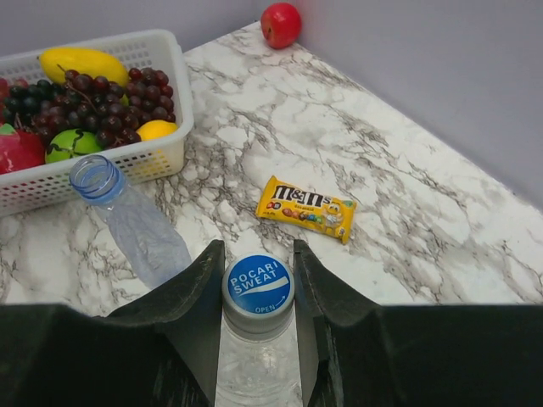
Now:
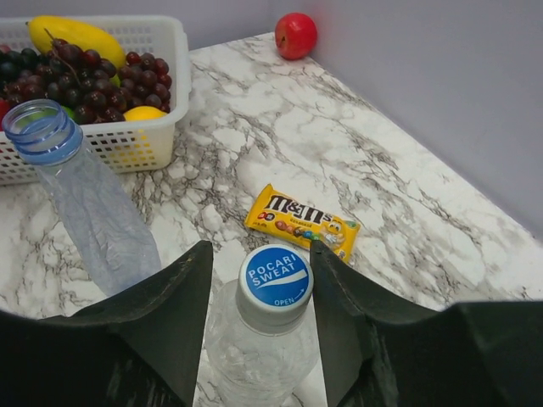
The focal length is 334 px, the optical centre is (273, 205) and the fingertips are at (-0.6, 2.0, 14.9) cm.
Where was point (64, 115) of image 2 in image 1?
[111, 166]
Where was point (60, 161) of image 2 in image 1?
[112, 199]
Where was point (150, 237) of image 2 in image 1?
[181, 239]
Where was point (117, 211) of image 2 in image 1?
[153, 224]
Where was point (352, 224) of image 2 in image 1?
[349, 203]
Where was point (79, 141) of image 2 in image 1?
[123, 182]
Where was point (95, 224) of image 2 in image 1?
[138, 237]
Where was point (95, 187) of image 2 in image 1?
[137, 211]
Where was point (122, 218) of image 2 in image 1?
[158, 229]
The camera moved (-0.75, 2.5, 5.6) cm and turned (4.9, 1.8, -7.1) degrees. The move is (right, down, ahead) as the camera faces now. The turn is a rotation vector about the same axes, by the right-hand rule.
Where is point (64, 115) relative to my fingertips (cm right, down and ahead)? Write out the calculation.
In image 1: (111, 166)
Lens distortion: small
Without the rotation = (111, 166) rotated by (-4.9, -1.8, 7.1) degrees = (104, 174)
Parallax in y = 174 - 115 = 59 px
Pixels from centre = 174 - 205 = -31 px
Depth = (focal length × move down - pixels from centre × move ahead) / parallax = (334 × 2.5 - (-31) × 5.6) / 59 = (835 - (-173.6)) / 59 = 1008.6 / 59 = 17.1 cm
Right of the camera ≈ -10.9 cm
Down from the camera ≈ -4.6 cm
Offset = (right, down, depth) - fingertips = (-10.9, -4.6, 17.1) - (-0.6, 2.0, 14.9) = (-10.3, -6.6, 2.2) cm
Would the fingertips close on that exact spot? no
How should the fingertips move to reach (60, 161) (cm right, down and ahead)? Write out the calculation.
In image 1: (112, 199)
Lens distortion: small
Without the rotation = (112, 199) rotated by (-4.9, -1.8, 7.1) degrees = (99, 207)
Parallax in y = 207 - 161 = 46 px
Pixels from centre = 207 - 205 = 2 px
Depth = (focal length × move down - pixels from centre × move ahead) / parallax = (334 × 2.5 - 2 × 5.6) / 46 = (835 - 11.2) / 46 = 823.8 / 46 = 17.9 cm
Right of the camera ≈ -11.6 cm
Down from the camera ≈ -2.4 cm
Offset = (right, down, depth) - fingertips = (-11.6, -2.4, 17.9) - (-0.6, 2.0, 14.9) = (-11.0, -4.4, 3.0) cm
Would the fingertips close on that exact spot? no
